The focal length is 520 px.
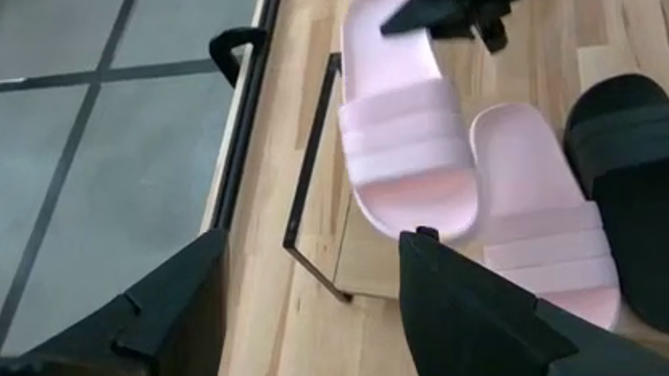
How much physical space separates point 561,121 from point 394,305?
0.910 ft

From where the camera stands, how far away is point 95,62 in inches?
91.62

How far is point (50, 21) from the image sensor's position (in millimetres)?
2595

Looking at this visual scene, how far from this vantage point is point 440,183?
0.430 m

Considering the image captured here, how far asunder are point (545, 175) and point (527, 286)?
0.391 feet

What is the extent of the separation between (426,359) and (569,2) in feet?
2.285

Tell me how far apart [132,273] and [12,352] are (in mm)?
530

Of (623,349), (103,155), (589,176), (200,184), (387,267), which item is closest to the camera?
(623,349)

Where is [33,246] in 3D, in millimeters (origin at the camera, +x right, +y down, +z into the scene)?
(-1191, 232, 1945)

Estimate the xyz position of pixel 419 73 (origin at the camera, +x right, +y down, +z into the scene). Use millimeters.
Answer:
(72, -99, 457)

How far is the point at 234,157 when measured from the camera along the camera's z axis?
705mm

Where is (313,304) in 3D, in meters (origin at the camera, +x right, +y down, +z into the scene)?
(-0.025, 0.130, 0.594)

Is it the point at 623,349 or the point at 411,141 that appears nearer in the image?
the point at 623,349

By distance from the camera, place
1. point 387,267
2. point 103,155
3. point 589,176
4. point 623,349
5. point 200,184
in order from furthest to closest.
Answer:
1. point 103,155
2. point 200,184
3. point 387,267
4. point 589,176
5. point 623,349

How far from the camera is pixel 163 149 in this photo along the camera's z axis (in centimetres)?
195.2

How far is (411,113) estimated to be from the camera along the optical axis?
0.429m

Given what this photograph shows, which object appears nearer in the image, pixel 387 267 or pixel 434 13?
pixel 434 13

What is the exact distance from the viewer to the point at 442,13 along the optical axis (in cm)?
46.7

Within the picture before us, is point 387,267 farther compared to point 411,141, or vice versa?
point 387,267

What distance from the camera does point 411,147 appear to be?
1.387ft

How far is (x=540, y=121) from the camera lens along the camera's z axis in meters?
0.531

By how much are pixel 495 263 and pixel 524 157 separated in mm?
125

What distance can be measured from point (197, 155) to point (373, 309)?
1.445 m
